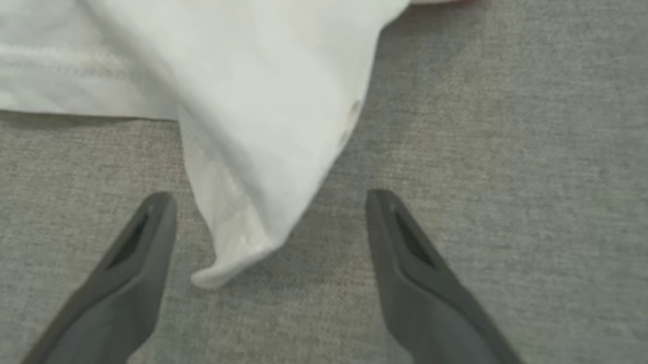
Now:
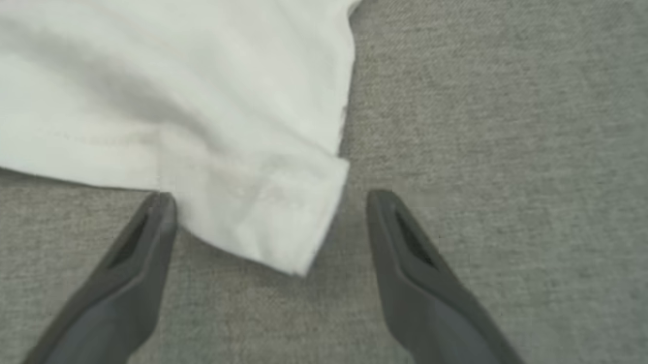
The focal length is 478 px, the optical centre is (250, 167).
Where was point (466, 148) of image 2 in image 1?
out of view
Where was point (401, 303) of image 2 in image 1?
on the gripper
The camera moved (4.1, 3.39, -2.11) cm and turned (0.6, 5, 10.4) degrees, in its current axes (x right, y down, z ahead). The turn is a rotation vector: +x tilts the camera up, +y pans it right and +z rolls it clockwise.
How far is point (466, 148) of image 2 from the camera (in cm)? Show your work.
Match in image 1: out of view, so can't triangulate
Depth by eye ≈ 11.4 cm
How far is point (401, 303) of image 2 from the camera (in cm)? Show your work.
Match in image 1: it moves with the camera, so can't triangulate
Depth by eye ≈ 8.4 cm
